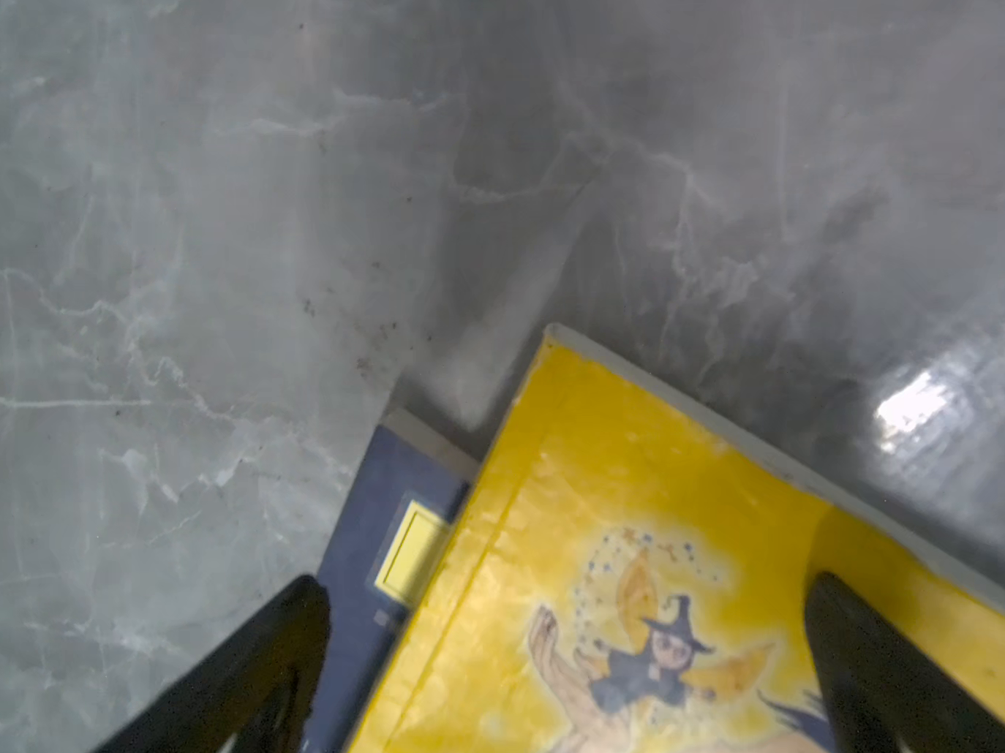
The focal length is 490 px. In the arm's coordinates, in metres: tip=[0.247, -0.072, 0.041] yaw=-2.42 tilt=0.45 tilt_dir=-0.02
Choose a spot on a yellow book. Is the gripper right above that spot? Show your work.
Yellow book: at (605, 641)
Going straight down, the gripper lands at: (571, 563)
Gap right in the picture ~ 0.007 m
Gap up in the picture ~ -0.015 m
Picture right, in the arm's axes = (cos(yaw), sin(yaw)) = (cos(-2.42), sin(-2.42)) = (-0.751, -0.661)
Picture up, in the arm's axes = (-sin(yaw), cos(yaw)) = (0.661, -0.751)
Move = gap right * picture right + gap up * picture up = 0.007 * (-0.751, -0.661) + (-0.015) * (0.661, -0.751) = (-0.015, 0.007) m
Goal = tip + move = (0.247, -0.072) + (-0.015, 0.007) = (0.232, -0.065) m
Length of the move = sqrt((-0.015)**2 + 0.007**2) = 0.017 m
Lined up (within 0.02 m)? 0.017 < 0.02, so yes
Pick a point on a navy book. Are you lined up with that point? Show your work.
Navy book: at (400, 510)
Going straight down, the gripper lands at: (571, 563)
Gap right in the picture ~ -0.052 m
Gap up in the picture ~ -0.005 m (measured in the arm's xy plane; from this camera angle, the point appears above the landing spot)
Picture right, in the arm's axes = (cos(yaw), sin(yaw)) = (cos(-2.42), sin(-2.42)) = (-0.751, -0.661)
Picture up, in the arm's axes = (-sin(yaw), cos(yaw)) = (0.661, -0.751)
Move = gap right * picture right + gap up * picture up = -0.052 * (-0.751, -0.661) + (-0.005) * (0.661, -0.751) = (0.036, 0.038) m
Goal = tip + move = (0.247, -0.072) + (0.036, 0.038) = (0.283, -0.034) m
Length of the move = sqrt(0.036**2 + 0.038**2) = 0.052 m
Lined up (within 0.02 m)? 0.052 >= 0.02, so no
